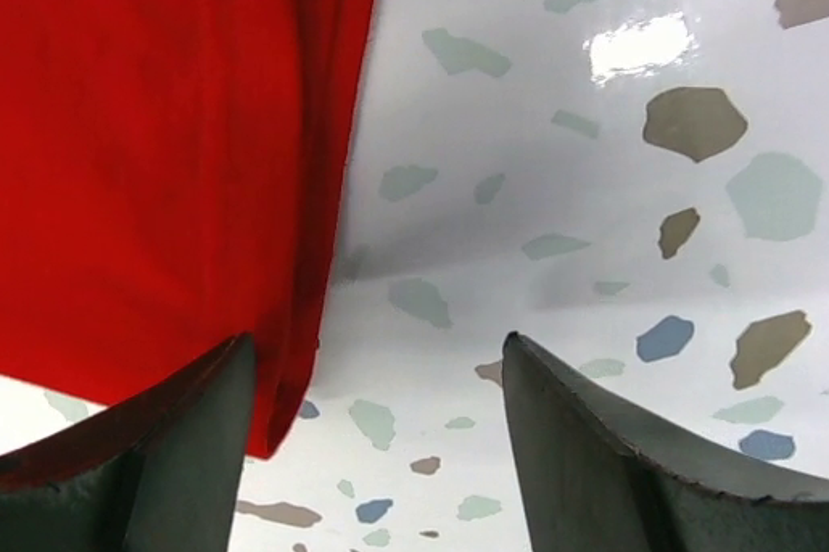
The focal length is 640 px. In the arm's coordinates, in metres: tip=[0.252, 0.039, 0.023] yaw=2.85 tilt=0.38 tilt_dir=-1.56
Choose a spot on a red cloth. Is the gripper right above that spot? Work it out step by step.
Red cloth: pixel (107, 76)
Going straight down, the gripper lands at: (386, 306)
Offset right in the picture ≈ -0.061 m
Offset up in the picture ≈ 0.058 m
Picture right, in the arm's axes = (cos(yaw), sin(yaw)) = (cos(2.85), sin(2.85)) = (-0.958, 0.287)
Picture up, in the arm's axes = (-sin(yaw), cos(yaw)) = (-0.287, -0.958)
Move = offset right × picture right + offset up × picture up = -0.061 × (-0.958, 0.287) + 0.058 × (-0.287, -0.958) = (0.042, -0.073) m
Target = tip + move = (0.252, 0.039) + (0.042, -0.073) = (0.294, -0.034) m
Distance to move = √(0.042² + (-0.073)²) = 0.084 m
Lined up (within 0.02 m)? 0.084 ≥ 0.02, so no
